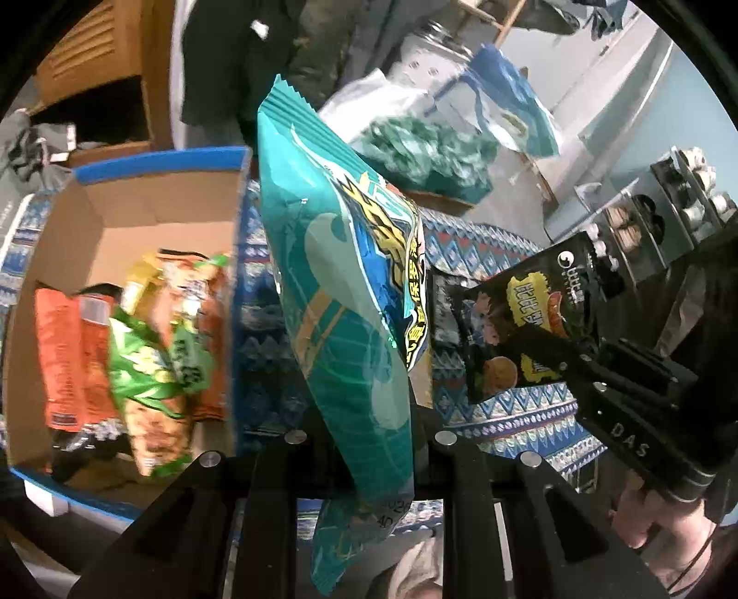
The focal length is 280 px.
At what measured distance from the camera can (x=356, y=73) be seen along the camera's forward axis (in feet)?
1.182

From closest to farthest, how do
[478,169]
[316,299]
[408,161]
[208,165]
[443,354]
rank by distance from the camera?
[316,299] → [208,165] → [443,354] → [408,161] → [478,169]

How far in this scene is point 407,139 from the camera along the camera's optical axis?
0.392 meters

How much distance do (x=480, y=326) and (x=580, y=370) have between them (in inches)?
3.38

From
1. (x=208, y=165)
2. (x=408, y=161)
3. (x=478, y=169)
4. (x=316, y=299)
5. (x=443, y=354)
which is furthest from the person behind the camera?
(x=478, y=169)

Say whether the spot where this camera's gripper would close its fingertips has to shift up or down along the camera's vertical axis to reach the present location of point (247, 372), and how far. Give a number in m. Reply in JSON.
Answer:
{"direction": "down", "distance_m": 0.024}

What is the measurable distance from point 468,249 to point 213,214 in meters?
0.351

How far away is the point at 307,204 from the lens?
5.2cm

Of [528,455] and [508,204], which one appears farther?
[508,204]

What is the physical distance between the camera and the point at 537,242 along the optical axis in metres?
1.159

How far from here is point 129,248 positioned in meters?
0.246

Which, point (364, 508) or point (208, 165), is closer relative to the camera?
point (364, 508)

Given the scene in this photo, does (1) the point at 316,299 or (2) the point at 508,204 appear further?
(2) the point at 508,204

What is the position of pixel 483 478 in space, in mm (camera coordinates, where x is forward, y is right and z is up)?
(59, 30, -43)

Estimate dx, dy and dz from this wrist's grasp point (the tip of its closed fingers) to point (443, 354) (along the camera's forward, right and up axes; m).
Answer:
(0.205, 0.092, -0.019)

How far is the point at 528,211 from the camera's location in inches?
48.93

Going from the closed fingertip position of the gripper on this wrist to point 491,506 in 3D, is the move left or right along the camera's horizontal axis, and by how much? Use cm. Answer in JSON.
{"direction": "right", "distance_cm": 2.9}

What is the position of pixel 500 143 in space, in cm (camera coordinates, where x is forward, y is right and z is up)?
(38.4, 22.7, 28.5)

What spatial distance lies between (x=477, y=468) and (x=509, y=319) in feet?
0.408

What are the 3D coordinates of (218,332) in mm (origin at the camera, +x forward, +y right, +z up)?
(209, -122, -19)

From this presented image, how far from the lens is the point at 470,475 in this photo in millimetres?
61

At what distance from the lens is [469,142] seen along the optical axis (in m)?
0.411

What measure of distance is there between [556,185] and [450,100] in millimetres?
1439

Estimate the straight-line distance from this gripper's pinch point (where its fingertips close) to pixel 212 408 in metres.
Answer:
0.154

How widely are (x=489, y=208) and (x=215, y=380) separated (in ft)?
4.051

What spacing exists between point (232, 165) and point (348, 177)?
0.699 ft

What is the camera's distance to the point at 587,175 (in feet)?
3.365
